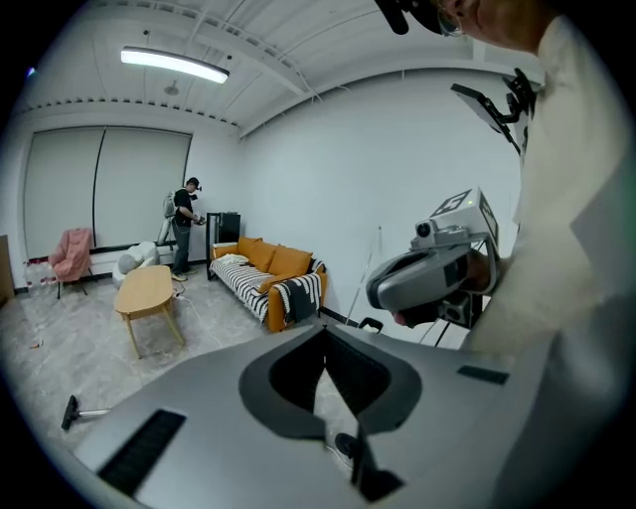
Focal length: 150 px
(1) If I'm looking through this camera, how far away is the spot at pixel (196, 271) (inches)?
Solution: Around 86.8in.
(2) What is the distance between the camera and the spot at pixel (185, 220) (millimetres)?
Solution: Around 1789mm.
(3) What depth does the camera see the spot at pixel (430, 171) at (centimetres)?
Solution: Around 94.1cm.
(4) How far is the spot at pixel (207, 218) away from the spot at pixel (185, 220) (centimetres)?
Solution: Around 42.1cm.
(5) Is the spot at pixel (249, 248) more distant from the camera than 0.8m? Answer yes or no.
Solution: Yes.
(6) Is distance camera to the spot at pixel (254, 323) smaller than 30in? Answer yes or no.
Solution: No.
